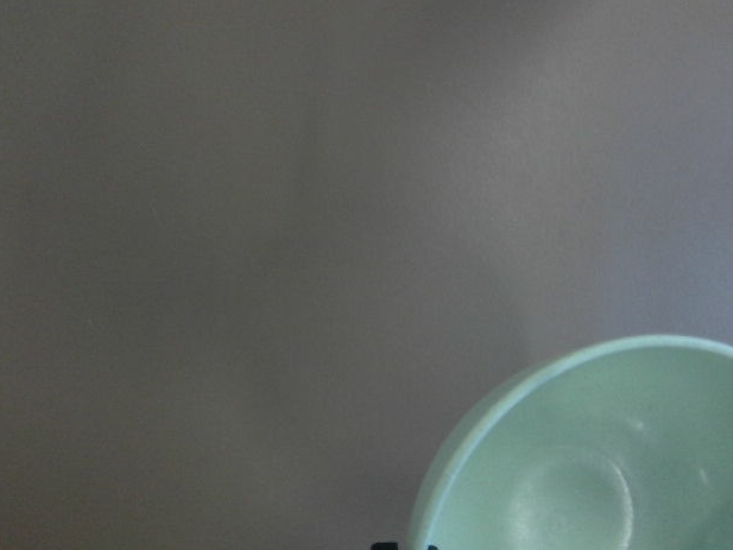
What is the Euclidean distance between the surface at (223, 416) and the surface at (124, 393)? 0.044 m.
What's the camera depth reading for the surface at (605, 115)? 0.310 m.
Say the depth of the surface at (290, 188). 0.273 m.
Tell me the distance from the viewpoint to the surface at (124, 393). 0.243 m.
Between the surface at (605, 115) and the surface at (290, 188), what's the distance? 0.181 m.
